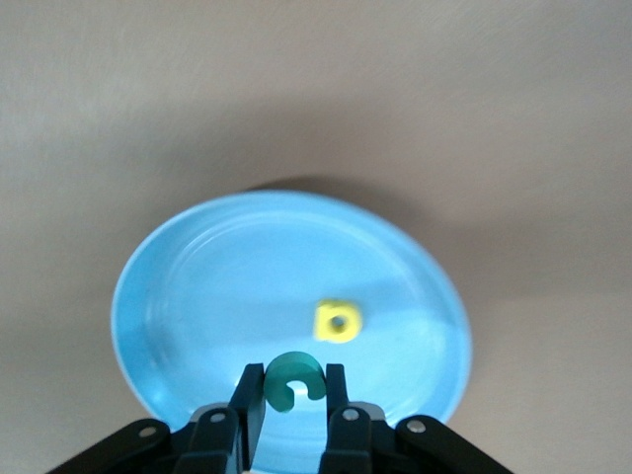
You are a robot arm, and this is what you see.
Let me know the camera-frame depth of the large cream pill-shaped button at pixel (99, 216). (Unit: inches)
no large cream pill-shaped button visible
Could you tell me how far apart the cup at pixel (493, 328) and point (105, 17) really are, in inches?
not in frame
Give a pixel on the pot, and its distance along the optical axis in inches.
not in this picture
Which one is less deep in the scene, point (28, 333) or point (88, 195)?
point (88, 195)
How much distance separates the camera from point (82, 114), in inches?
7.5
